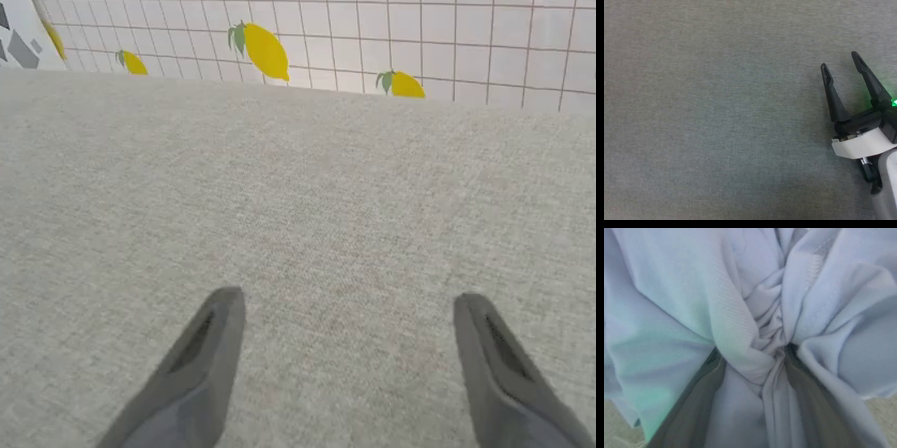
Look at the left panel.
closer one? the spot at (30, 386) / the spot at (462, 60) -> spot at (30, 386)
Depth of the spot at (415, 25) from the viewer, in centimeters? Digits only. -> 68.8
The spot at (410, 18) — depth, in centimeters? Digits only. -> 68.7
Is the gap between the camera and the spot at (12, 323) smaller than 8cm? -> No
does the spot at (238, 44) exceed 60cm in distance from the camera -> Yes
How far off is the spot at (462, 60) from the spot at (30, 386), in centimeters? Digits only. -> 66.3
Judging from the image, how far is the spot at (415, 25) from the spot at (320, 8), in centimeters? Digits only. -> 14.2
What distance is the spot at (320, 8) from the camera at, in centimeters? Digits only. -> 75.0
